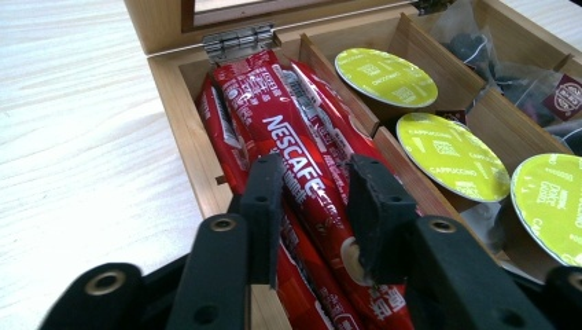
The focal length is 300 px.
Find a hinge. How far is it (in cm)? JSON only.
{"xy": [236, 41], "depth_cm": 14.9}
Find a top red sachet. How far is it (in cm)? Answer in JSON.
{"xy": [302, 158], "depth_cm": 10.5}
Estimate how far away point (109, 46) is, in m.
0.260
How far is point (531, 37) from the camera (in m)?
0.181
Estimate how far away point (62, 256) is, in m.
0.157
